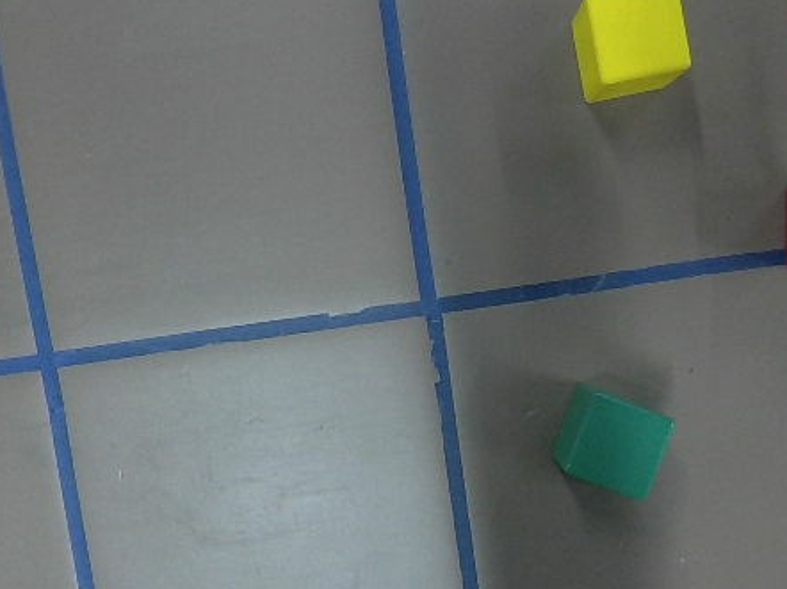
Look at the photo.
Taking depth into account, the green cube located at (609, 447) and the yellow cube located at (629, 31) are 225 millimeters apart.
The span of the green cube located at (609, 447) from edge to edge is 56 millimeters.
Seen from the camera, the green cube located at (609, 447) lies at a depth of 463 millimeters.
